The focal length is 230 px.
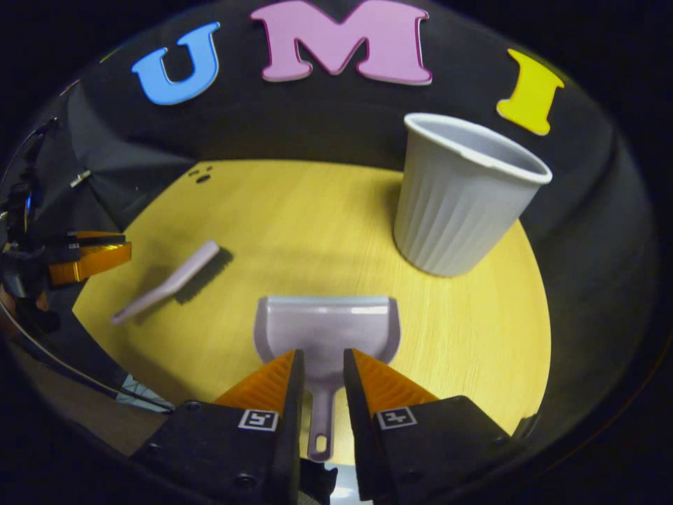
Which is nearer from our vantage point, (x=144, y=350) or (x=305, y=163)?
(x=144, y=350)

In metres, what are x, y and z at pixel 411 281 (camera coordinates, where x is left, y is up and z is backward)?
(-0.137, -0.059, -0.388)

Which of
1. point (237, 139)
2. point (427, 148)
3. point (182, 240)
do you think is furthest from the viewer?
point (237, 139)

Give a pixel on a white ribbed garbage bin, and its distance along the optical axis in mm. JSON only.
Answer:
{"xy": [459, 196], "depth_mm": 247}

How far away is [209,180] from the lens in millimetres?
651

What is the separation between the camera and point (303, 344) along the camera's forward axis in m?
0.292

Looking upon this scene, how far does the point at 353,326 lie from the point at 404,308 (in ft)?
0.322

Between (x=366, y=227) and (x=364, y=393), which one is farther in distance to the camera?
(x=366, y=227)

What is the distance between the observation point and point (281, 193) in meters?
0.568

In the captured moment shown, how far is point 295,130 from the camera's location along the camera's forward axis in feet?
1.761

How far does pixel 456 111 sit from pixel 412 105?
0.346ft

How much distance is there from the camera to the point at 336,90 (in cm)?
38.7

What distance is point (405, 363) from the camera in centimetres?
28.8

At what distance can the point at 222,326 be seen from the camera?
0.323 m

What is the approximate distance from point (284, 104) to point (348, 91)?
0.170 meters

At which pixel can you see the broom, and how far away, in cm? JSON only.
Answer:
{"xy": [172, 280], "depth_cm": 29.8}

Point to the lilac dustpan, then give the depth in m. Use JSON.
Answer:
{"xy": [325, 326], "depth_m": 0.311}

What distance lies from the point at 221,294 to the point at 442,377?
16.10 inches

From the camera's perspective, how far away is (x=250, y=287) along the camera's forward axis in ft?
1.246

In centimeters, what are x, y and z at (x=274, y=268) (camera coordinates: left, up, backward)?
(11.6, -3.4, -40.9)
